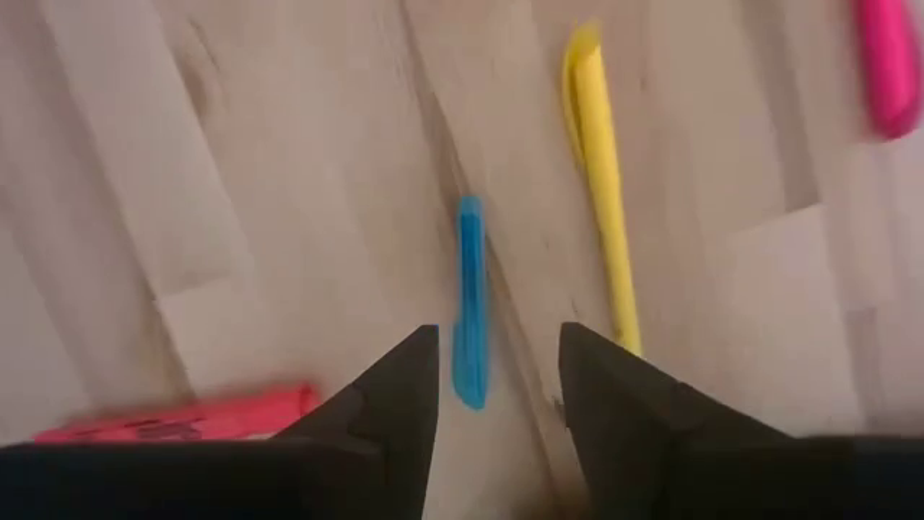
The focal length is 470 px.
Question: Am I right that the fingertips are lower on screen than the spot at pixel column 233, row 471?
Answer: No

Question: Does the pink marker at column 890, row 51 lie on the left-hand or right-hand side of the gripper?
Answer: Right

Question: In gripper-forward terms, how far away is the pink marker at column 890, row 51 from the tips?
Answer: Approx. 94 mm

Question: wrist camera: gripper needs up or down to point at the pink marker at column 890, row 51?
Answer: Up

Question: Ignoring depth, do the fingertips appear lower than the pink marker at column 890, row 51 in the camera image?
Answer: Yes

